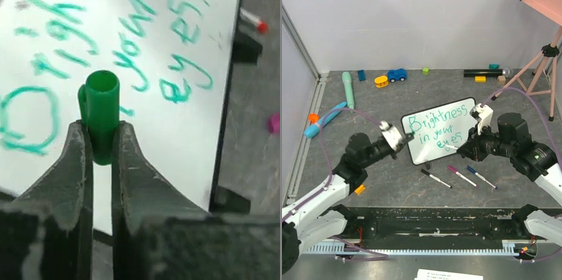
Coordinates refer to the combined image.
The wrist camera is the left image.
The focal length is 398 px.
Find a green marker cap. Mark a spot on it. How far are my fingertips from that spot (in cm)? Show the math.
Where the fingertips would meet: pixel (106, 132), depth ≈ 14.9 cm
Green marker cap: pixel (100, 102), depth ≈ 12.7 cm
Forward = object depth − fingertip depth = 12.7 − 14.9 = -2.2 cm
Right of the fingertips ≈ -0.2 cm
Down from the fingertips ≈ -1.2 cm
Distance = √(forward² + right² + down²) = √((-2.2)² + (-0.2)² + (-1.2)²) = 2.5 cm
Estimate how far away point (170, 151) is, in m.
0.291
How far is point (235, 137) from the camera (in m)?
0.346
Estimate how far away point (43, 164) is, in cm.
23.3
